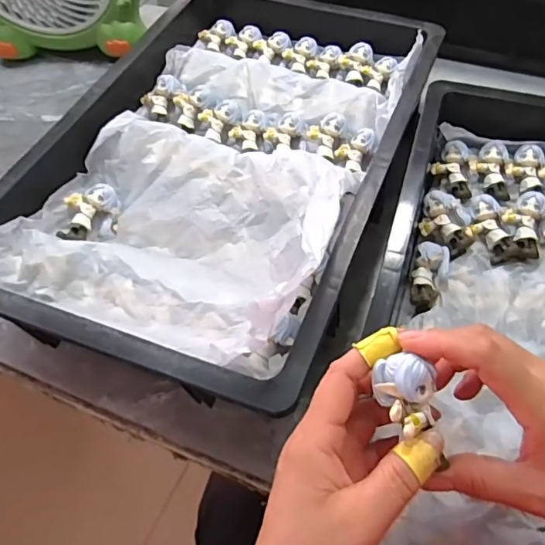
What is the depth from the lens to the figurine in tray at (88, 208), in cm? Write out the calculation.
Edges: (63, 203), (120, 203)
True span parallel to the image plane ≈ 5.2 cm
Span in the image = 120 - 63 = 57 px
Focal length ≈ 510 px
Depth = focal length · true span / span in the image = 510 · 5.2 / 57 = 46.5 cm
